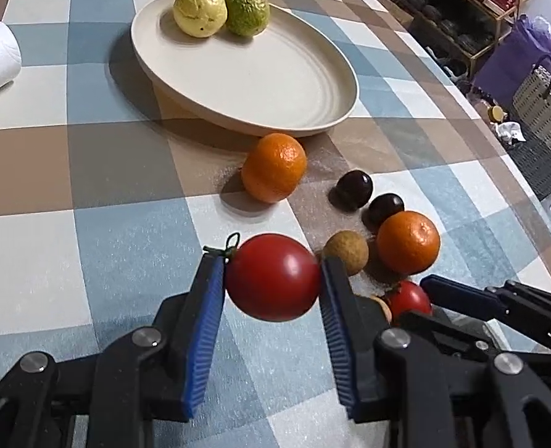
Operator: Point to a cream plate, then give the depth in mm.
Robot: (245, 89), 288 mm
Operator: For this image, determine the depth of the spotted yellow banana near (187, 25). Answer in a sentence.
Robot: I can't spot any spotted yellow banana.
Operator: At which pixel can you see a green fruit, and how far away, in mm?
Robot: (248, 12), 296 mm
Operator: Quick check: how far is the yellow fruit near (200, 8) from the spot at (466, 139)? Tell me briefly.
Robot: Estimated: 325 mm.
